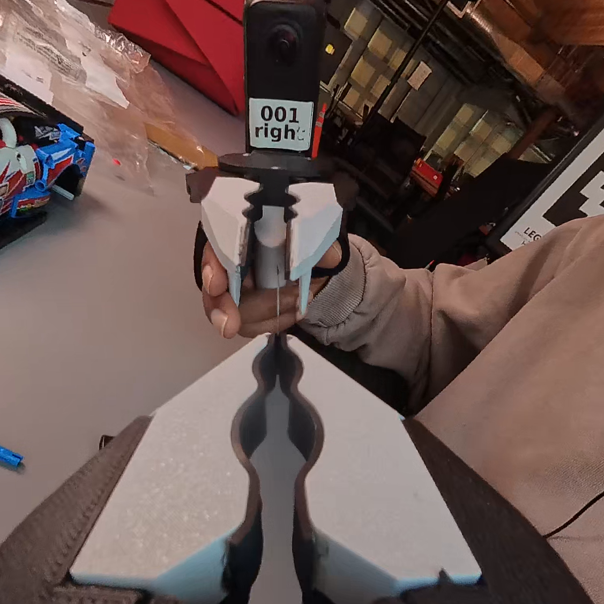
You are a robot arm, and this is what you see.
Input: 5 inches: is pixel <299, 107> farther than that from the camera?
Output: Yes.
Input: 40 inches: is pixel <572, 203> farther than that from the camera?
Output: No.
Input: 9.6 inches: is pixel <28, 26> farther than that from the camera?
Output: Yes.
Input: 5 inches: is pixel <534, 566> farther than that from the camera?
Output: No.
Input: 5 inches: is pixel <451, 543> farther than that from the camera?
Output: No.
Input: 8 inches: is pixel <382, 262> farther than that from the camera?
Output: Yes.
